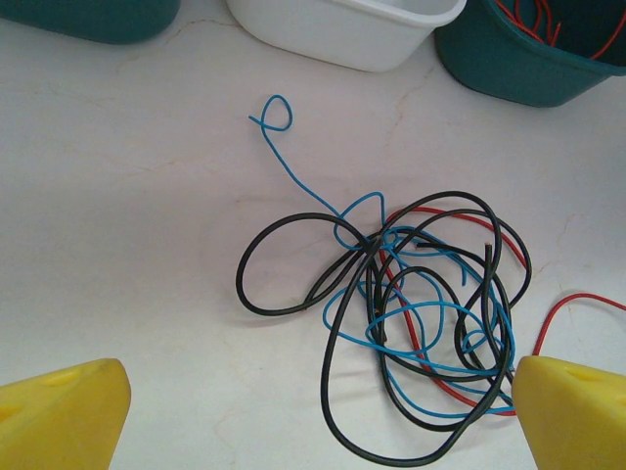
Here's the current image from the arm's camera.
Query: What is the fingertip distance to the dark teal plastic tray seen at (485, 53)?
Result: 11.0 inches.
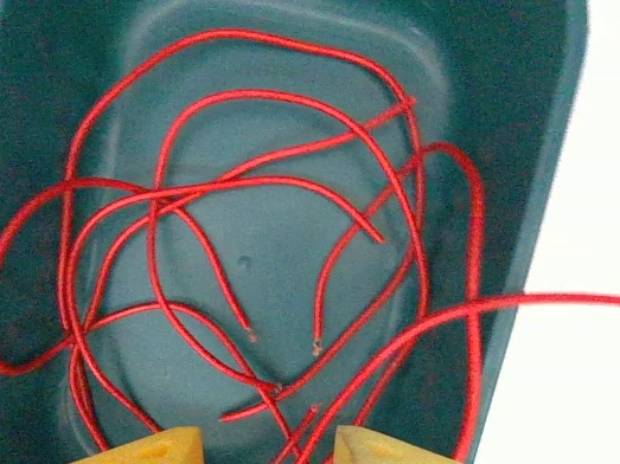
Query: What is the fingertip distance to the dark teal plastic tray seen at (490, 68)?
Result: 5.8 inches.
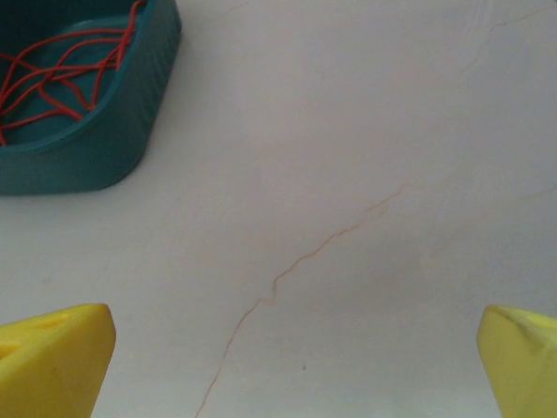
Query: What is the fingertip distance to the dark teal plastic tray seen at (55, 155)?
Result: 7.7 inches.
